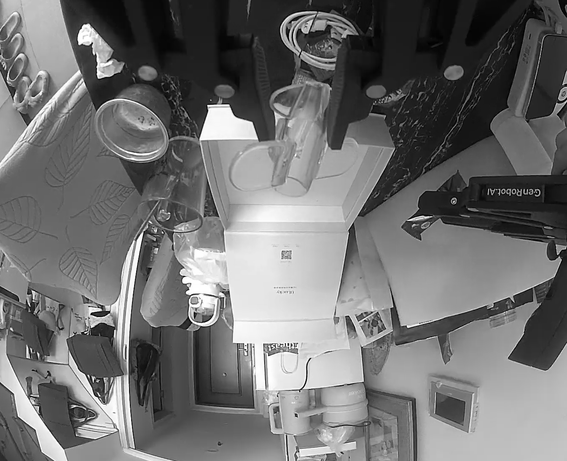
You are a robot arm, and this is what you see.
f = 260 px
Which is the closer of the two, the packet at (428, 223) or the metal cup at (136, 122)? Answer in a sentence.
That's the packet.
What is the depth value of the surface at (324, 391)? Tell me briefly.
Roughly 107.9 cm.
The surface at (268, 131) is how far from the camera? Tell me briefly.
10.3 cm or so.
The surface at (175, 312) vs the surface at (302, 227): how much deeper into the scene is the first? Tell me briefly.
41.5 cm behind.
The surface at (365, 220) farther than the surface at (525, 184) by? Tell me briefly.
Approximately 44.1 cm.
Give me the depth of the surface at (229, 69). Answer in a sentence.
That's 6.6 cm.
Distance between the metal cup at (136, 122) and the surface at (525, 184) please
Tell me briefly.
About 38.8 cm, straight-line.
